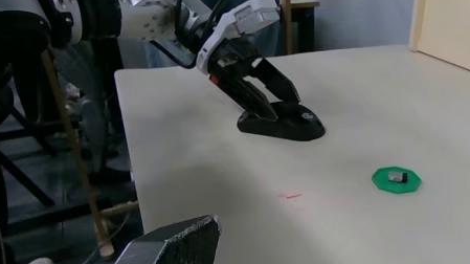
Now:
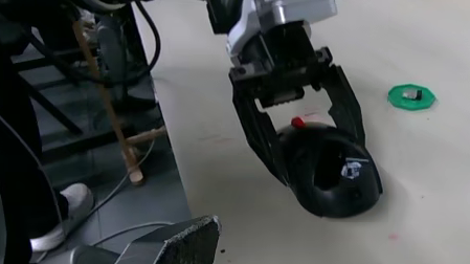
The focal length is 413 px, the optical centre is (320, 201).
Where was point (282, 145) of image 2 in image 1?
moved
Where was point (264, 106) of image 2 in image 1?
moved
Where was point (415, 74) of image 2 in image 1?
[398, 156]
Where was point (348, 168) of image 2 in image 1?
moved
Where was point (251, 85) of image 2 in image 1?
moved
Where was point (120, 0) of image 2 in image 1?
moved
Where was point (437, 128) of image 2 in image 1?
[424, 211]
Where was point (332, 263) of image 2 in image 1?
out of view
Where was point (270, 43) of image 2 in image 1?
moved
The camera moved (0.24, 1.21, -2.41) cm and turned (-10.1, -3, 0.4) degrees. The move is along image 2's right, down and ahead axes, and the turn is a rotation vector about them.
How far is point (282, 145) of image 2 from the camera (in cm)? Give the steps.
In image 1: it moved, so can't triangulate
Depth by eye ≈ 28.9 cm
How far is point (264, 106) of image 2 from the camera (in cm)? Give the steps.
In image 1: it moved, so can't triangulate
Depth by eye ≈ 31.5 cm
